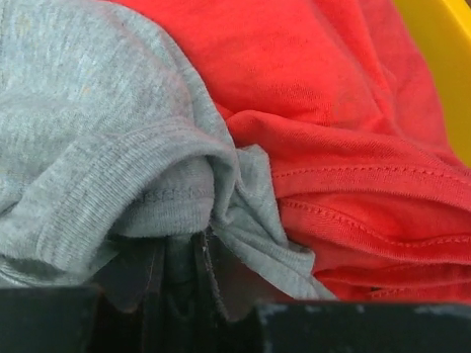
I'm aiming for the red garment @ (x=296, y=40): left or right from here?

Right.

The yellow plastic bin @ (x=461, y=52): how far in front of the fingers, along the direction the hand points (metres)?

~0.112 metres.

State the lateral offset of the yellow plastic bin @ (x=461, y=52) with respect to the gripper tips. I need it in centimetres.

Right 15.6 centimetres.

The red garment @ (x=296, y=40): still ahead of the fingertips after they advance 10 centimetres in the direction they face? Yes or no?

No.

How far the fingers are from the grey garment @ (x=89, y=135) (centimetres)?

~6.4 centimetres.

